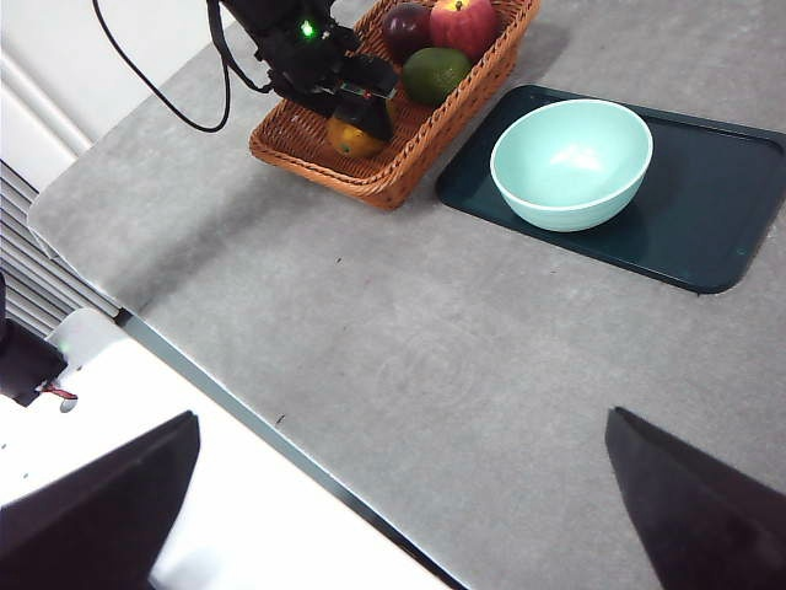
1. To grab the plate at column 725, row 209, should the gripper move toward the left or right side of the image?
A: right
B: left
A: right
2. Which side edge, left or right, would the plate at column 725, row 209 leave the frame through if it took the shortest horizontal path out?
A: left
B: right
B: right
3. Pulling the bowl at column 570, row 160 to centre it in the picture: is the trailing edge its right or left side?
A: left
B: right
B: right
